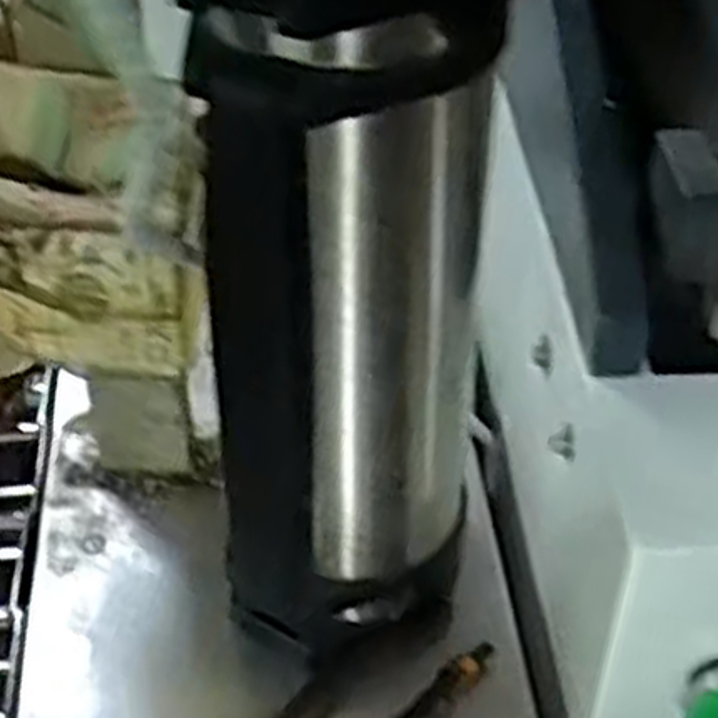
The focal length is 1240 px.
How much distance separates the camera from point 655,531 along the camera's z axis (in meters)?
0.46

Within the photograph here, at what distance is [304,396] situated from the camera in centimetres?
50.1

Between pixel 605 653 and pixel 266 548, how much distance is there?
151 mm

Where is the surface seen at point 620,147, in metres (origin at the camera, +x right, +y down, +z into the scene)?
(0.124, -0.100, 0.593)

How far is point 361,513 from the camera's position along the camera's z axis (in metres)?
0.56

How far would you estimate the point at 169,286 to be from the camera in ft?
1.72

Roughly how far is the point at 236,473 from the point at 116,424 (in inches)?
6.36

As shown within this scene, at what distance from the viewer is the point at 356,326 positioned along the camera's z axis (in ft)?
1.60

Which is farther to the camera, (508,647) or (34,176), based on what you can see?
(508,647)

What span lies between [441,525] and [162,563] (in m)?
0.16

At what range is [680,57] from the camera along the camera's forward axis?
576mm

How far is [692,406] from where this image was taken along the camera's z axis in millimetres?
524

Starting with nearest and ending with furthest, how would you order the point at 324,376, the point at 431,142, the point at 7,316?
the point at 431,142 → the point at 324,376 → the point at 7,316

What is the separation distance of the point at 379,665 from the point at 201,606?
0.363 feet

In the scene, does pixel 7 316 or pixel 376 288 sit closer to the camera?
pixel 376 288

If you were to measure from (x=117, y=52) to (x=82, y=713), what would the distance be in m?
0.30

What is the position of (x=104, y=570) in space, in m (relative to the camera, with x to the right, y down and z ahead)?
(-0.132, 0.109, 0.641)

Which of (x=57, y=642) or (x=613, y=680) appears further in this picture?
(x=57, y=642)

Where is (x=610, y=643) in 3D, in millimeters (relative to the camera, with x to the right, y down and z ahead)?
(101, 115, 509)

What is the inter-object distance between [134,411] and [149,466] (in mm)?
38

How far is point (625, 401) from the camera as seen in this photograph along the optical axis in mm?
525

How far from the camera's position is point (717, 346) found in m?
0.55

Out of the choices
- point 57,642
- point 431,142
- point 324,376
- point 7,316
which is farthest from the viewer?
point 57,642
